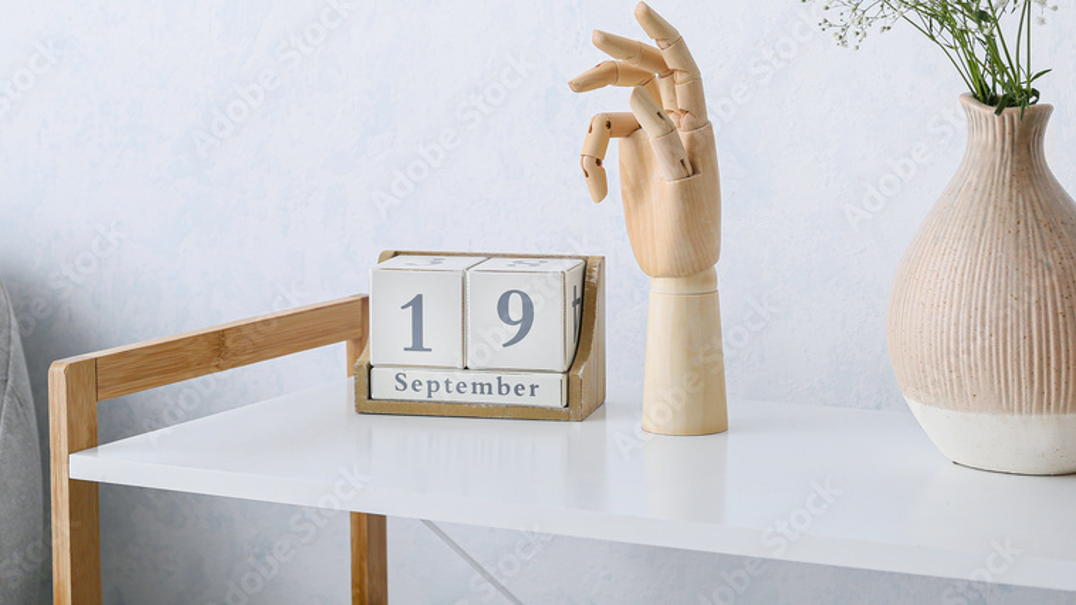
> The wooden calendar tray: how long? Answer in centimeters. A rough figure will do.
18
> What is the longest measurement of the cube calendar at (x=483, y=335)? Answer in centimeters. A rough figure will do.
16
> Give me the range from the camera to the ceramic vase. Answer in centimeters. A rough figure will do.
109
